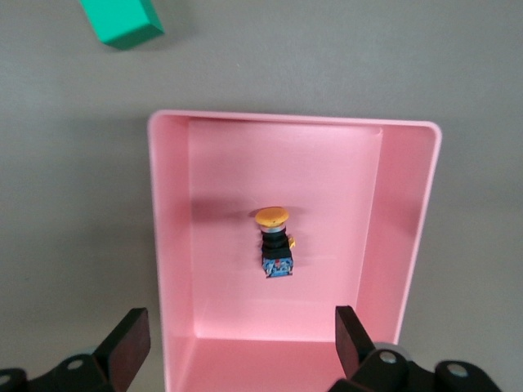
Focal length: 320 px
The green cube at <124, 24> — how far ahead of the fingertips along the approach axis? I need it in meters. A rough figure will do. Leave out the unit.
0.15
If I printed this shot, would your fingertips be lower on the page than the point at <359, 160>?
yes
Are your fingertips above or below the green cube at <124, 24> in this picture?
below
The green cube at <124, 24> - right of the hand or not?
no
